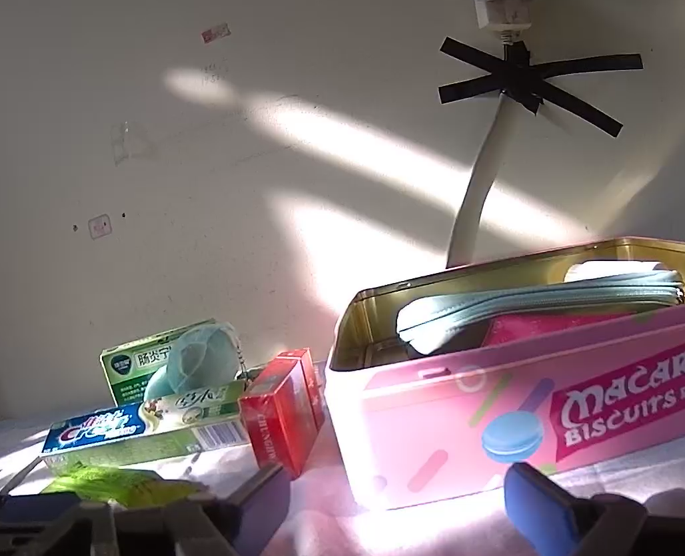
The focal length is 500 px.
<question>Estimate the camera's range to pixel <677, 50>. [mm]</question>
<answer>430 mm</answer>
<question>Is it pixel <286, 245> or the tin located at <592, 406> that's closer to the camera?</question>
<answer>the tin located at <592, 406></answer>
<question>how far the tin located at <592, 406> from pixel <377, 510>
[mm]</question>
<answer>113 mm</answer>
<question>what depth is pixel <395, 311> at
[mm]</question>
<answer>507 mm</answer>
